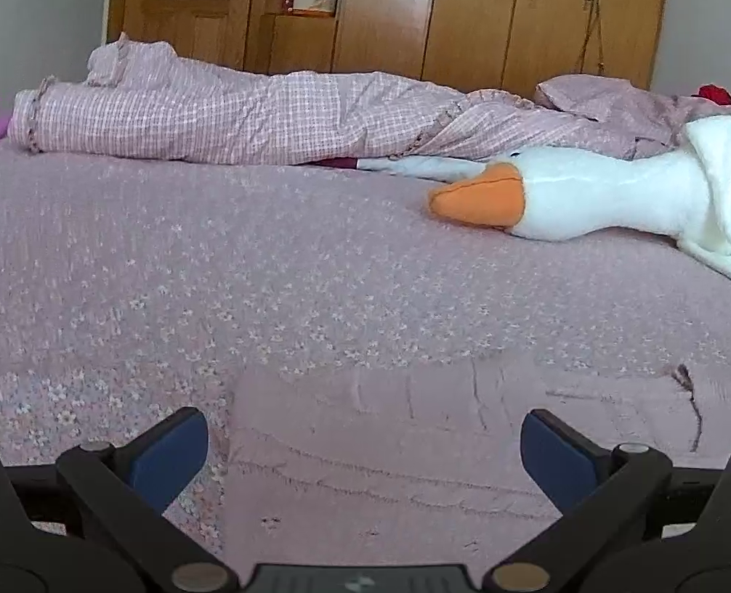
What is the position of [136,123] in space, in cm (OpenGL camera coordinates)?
(-33.9, 25.7, -73.5)

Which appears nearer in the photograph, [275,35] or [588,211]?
[588,211]

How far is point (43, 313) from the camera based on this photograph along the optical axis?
0.37 metres

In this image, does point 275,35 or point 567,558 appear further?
point 275,35

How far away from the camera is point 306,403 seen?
0.32 m

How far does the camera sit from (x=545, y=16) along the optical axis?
231.4 cm

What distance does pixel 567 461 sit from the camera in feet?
0.37

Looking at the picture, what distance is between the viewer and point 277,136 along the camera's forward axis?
0.82 meters

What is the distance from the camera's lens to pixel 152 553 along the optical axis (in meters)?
0.06

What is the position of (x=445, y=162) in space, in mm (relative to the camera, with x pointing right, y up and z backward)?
(138, 232, -921)

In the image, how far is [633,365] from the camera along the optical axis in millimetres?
448

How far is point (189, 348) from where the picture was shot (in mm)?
373

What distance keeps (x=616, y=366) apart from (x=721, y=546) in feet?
1.39

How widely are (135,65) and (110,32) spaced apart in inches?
83.15

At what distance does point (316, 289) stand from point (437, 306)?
0.357 feet

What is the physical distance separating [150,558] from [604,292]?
602mm

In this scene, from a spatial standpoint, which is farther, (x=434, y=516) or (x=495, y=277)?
(x=495, y=277)

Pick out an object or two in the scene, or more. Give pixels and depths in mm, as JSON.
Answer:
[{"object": "pink floral bedspread", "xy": [71, 284], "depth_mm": 420}, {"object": "mauve knitted garment", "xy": [399, 450], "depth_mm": 302}]
